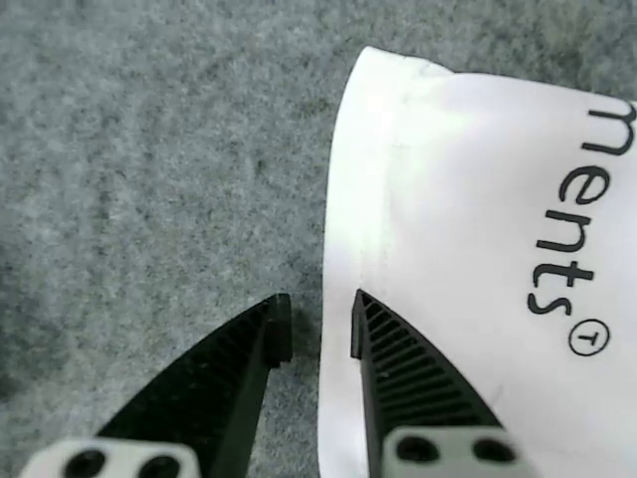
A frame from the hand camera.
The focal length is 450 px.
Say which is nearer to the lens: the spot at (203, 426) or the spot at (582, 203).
the spot at (203, 426)
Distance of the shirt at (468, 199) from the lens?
approx. 125 millimetres
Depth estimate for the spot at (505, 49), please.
approx. 128 millimetres
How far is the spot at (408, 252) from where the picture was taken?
approx. 128 millimetres
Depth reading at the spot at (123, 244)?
approx. 133 millimetres
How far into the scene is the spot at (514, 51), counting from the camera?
approx. 128 millimetres
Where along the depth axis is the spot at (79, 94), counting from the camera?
approx. 130 millimetres
